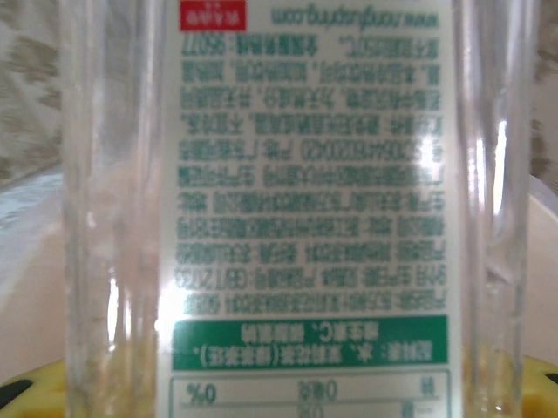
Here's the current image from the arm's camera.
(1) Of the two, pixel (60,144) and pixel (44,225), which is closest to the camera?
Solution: pixel (44,225)
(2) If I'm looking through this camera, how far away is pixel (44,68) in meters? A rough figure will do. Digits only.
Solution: 0.51
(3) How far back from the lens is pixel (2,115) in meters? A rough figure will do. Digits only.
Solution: 0.51
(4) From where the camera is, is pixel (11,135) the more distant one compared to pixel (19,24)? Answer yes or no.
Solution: yes
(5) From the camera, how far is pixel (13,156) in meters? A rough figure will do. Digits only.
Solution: 0.55
